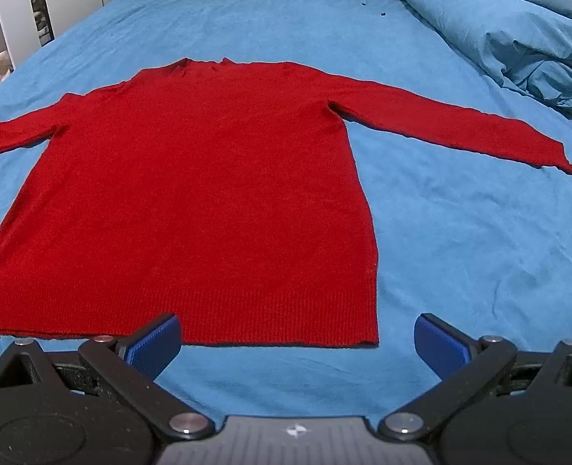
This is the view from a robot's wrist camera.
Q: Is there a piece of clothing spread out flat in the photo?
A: Yes, there is.
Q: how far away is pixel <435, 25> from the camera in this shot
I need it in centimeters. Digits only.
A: 76.4
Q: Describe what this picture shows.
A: A red long-sleeved knit top lies spread out on a blue cloth surface, with two black gripper fingers with blue pads at the bottom of the view.
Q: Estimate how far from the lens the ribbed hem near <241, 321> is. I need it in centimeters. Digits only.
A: 29.9
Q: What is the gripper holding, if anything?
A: The gripper is open and holding nothing.
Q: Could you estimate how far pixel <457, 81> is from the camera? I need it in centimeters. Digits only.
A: 58.5
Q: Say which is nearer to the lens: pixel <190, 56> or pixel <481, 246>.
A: pixel <481, 246>
